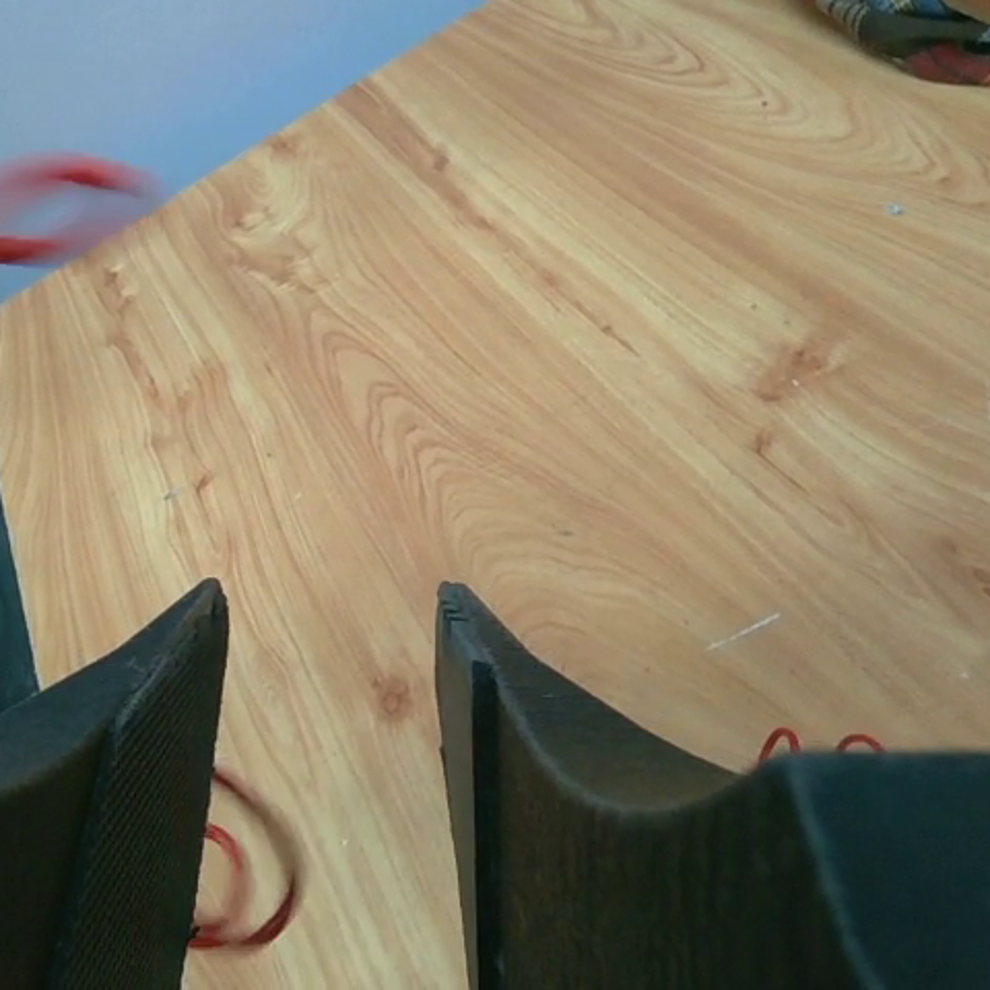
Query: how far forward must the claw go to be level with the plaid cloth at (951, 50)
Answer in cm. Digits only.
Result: 26.5
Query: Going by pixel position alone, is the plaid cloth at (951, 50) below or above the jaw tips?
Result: above
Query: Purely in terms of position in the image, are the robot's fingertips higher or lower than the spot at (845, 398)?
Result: lower
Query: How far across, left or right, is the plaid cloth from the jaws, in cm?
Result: 22.8 right
